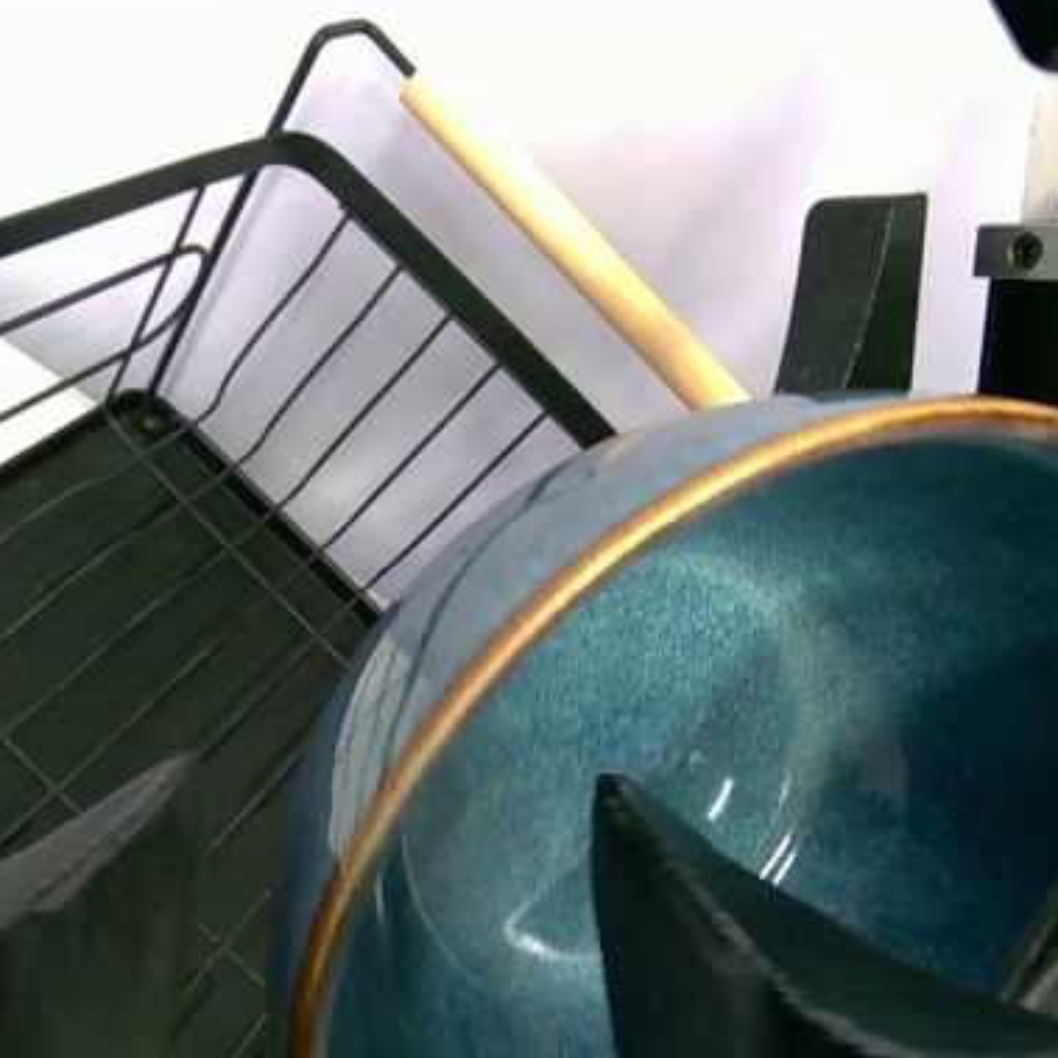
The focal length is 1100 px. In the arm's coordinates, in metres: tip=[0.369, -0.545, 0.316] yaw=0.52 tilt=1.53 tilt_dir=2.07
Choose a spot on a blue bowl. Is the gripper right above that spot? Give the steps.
Blue bowl: pixel (886, 640)
Where the gripper would land: (396, 792)
Gap right in the picture: about 0.060 m
Gap up in the picture: about 0.026 m
Picture right, in the arm's axes = (cos(yaw), sin(yaw)) = (cos(0.52), sin(0.52)) = (0.868, 0.497)
Picture up, in the arm's axes = (-sin(yaw), cos(yaw)) = (-0.497, 0.868)
Move = gap right * picture right + gap up * picture up = 0.060 * (0.868, 0.497) + 0.026 * (-0.497, 0.868) = (0.039, 0.052) m
Target = tip + move = (0.369, -0.545) + (0.039, 0.052) = (0.408, -0.493) m
Length of the move = sqrt(0.039^2 + 0.052^2) = 0.065 m
Lined up (within 0.02 m)? 0.065 >= 0.02, so no
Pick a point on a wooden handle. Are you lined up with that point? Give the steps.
Wooden handle: pixel (509, 174)
Where the gripper would land: (396, 792)
Gap right in the picture: about 0.060 m
Gap up in the picture: about 0.290 m
Picture right, in the arm's axes = (cos(yaw), sin(yaw)) = (cos(0.52), sin(0.52)) = (0.868, 0.497)
Picture up, in the arm's axes = (-sin(yaw), cos(yaw)) = (-0.497, 0.868)
Move = gap right * picture right + gap up * picture up = 0.060 * (0.868, 0.497) + 0.290 * (-0.497, 0.868) = (-0.092, 0.282) m
Target = tip + move = (0.369, -0.545) + (-0.092, 0.282) = (0.277, -0.263) m
Length of the move = sqrt((-0.092)^2 + 0.282^2) = 0.297 m
Lined up (within 0.02 m)? 0.297 >= 0.02, so no
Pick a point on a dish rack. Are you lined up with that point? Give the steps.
Dish rack: pixel (149, 579)
Where the gripper would land: (396, 792)
Gap right in the picture: about 0.013 m (as if seen from straight overhead; perspective puts the point's pixel left of the landing spot)
Gap up in the picture: about 0.220 m
Picture right, in the arm's axes = (cos(yaw), sin(yaw)) = (cos(0.52), sin(0.52)) = (0.868, 0.497)
Picture up, in the arm's axes = (-sin(yaw), cos(yaw)) = (-0.497, 0.868)
Move = gap right * picture right + gap up * picture up = 0.013 * (0.868, 0.497) + 0.220 * (-0.497, 0.868) = (-0.098, 0.197) m
Target = tip + move = (0.369, -0.545) + (-0.098, 0.197) = (0.271, -0.348) m
Length of the move = sqrt((-0.098)^2 + 0.197^2) = 0.220 m
Lined up (within 0.02 m)? 0.220 >= 0.02, so no
